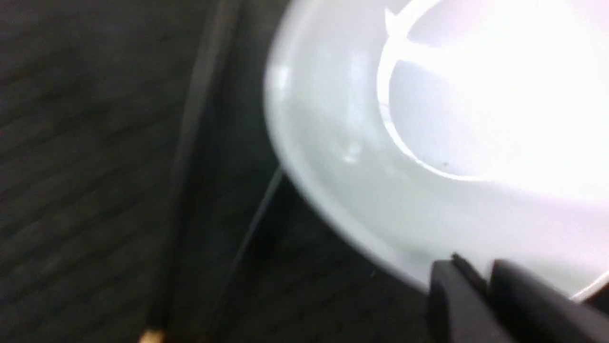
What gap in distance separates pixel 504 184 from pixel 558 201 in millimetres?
21

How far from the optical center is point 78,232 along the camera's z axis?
14.9 cm

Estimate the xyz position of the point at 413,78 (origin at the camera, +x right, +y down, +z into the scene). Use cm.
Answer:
(3.5, -3.5, 15.0)

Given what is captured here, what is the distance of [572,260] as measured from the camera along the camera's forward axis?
0.517 feet

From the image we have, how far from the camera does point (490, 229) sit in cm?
15.6

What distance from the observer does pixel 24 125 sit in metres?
0.14

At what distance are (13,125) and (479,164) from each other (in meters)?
0.16

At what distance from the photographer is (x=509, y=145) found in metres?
0.15

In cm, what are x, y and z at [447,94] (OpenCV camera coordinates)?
(4.7, -3.0, 15.1)

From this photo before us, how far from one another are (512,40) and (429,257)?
8.0cm

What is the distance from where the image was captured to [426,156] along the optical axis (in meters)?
0.15

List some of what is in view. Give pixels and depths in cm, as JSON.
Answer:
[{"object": "dish", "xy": [428, 118], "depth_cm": 15.2}]

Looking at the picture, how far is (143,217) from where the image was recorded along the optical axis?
0.15m

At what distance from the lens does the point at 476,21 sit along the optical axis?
147mm

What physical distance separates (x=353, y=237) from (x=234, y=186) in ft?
0.15
